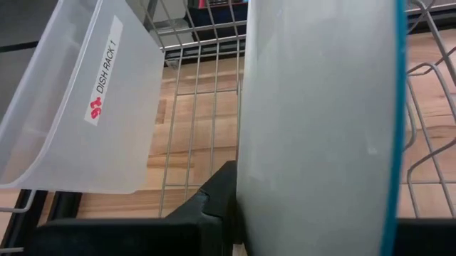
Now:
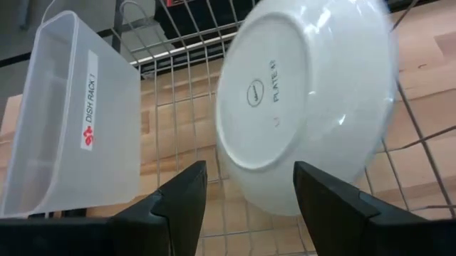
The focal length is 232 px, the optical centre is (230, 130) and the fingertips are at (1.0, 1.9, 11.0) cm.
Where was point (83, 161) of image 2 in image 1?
[84, 136]
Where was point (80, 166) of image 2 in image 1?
[80, 141]
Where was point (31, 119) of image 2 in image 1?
[37, 80]
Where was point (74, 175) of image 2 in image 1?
[70, 149]
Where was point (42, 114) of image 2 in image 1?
[51, 77]
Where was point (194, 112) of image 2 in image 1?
[216, 107]
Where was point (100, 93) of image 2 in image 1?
[118, 65]
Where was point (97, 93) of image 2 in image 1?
[114, 64]
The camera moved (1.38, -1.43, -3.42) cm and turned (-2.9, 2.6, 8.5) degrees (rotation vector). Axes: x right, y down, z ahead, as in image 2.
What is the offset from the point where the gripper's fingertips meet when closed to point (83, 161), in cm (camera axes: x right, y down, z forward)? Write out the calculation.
Same point in image 1: (84, 136)
Lens distortion: small
Without the rotation = (84, 136) rotated by (2.9, -2.6, -8.5) degrees = (71, 147)
Parallax in y = 147 - 161 = -14 px
Pixels from centre = 147 - 130 = 17 px
Depth = (focal length * move down - pixels from centre * move ahead) / parallax = (232 * (-1.43) - 17 * (-3.42)) / (-14) = (-331.76 - (-58.14)) / (-14) = -273.62 / (-14) = 19.5 cm
Right of the camera = (x - centre x) * depth / focal length = (83 - 230) * 19.5 / 232 = -12.4 cm
Down from the camera = (y - centre y) * depth / focal length = (161 - 130) * 19.5 / 232 = 2.6 cm
Offset = (right, down, depth) - fingertips = (-12.4, 2.6, 19.5) - (1.0, 1.9, 11.0) = (-13.4, 0.7, 8.5) cm
Is that point where the fingertips would close? no
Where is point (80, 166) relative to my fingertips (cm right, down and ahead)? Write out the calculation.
Same point in image 1: (80, 141)
Lens distortion: small
Without the rotation = (80, 141) rotated by (2.9, -2.6, -8.5) degrees = (68, 153)
Parallax in y = 153 - 166 = -13 px
Pixels from centre = 153 - 130 = 23 px
Depth = (focal length * move down - pixels from centre * move ahead) / parallax = (232 * (-1.43) - 23 * (-3.42)) / (-13) = (-331.76 - (-78.66)) / (-13) = -253.1 / (-13) = 19.5 cm
Right of the camera = (x - centre x) * depth / focal length = (80 - 230) * 19.5 / 232 = -12.6 cm
Down from the camera = (y - centre y) * depth / focal length = (166 - 130) * 19.5 / 232 = 3.0 cm
Offset = (right, down, depth) - fingertips = (-12.6, 3.0, 19.5) - (1.0, 1.9, 11.0) = (-13.6, 1.1, 8.5) cm
Is that point where the fingertips would close? no
